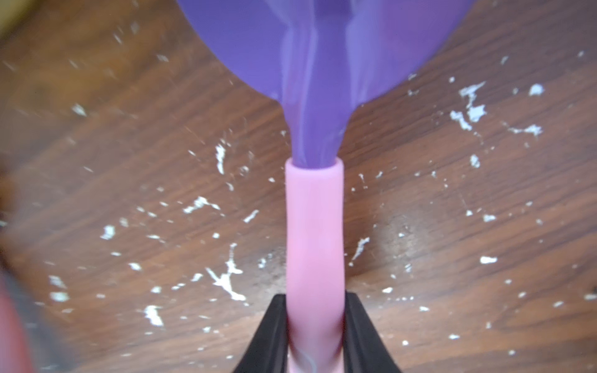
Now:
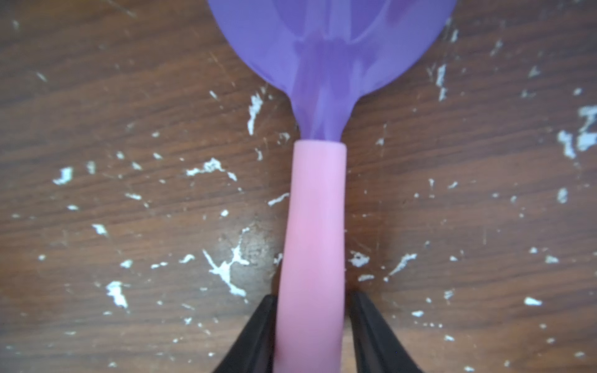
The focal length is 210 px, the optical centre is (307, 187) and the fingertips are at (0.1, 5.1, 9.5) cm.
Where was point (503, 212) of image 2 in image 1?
[429, 187]
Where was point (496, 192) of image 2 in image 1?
[417, 172]
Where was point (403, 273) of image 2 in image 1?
[364, 255]
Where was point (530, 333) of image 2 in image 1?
[499, 290]
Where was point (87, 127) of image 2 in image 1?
[118, 195]
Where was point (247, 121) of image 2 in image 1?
[217, 165]
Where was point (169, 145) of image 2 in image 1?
[170, 194]
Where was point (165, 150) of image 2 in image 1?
[168, 199]
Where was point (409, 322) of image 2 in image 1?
[382, 300]
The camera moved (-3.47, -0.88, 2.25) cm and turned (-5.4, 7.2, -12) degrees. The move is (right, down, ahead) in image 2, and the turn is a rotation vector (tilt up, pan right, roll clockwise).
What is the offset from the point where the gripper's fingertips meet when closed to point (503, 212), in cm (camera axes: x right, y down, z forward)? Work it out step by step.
Same point in image 1: (429, 187)
Lens distortion: small
With the camera's turn undone = (429, 187) rotated by (5.4, -7.2, 12) degrees = (396, 189)
Disparity in x = 396 - 503 = -107 px
Pixels from centre = 396 - 307 = 89 px
Depth = (focal length * move right - pixels from centre * move ahead) / disparity = (210 * (-3.47) - 89 * 2.25) / (-107) = (-728.7 - 200.25) / (-107) = -928.95 / (-107) = 8.7 cm
Right of the camera = (x - centre x) * depth / focal length = (503 - 307) * 8.7 / 210 = 8.1 cm
Down from the camera = (y - centre y) * depth / focal length = (212 - 187) * 8.7 / 210 = 1.0 cm
Offset = (right, down, depth) - fingertips = (8.1, 1.0, 8.7) - (0.1, 5.1, 9.5) = (8.0, -4.1, -0.8) cm
If I closed now, would that point be between the fingertips? no
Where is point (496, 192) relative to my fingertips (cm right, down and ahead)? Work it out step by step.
Same point in image 1: (417, 172)
Lens distortion: small
With the camera's turn undone = (417, 172) rotated by (5.4, -7.2, 12) degrees = (389, 173)
Disparity in x = 389 - 496 = -107 px
Pixels from centre = 389 - 307 = 82 px
Depth = (focal length * move right - pixels from centre * move ahead) / disparity = (210 * (-3.47) - 82 * 2.25) / (-107) = (-728.7 - 184.5) / (-107) = -913.2 / (-107) = 8.5 cm
Right of the camera = (x - centre x) * depth / focal length = (496 - 307) * 8.5 / 210 = 7.7 cm
Down from the camera = (y - centre y) * depth / focal length = (192 - 187) * 8.5 / 210 = 0.2 cm
Offset = (right, down, depth) - fingertips = (7.7, 0.2, 8.5) - (0.1, 5.1, 9.5) = (7.6, -4.9, -1.0) cm
If I closed now, would that point be between the fingertips? no
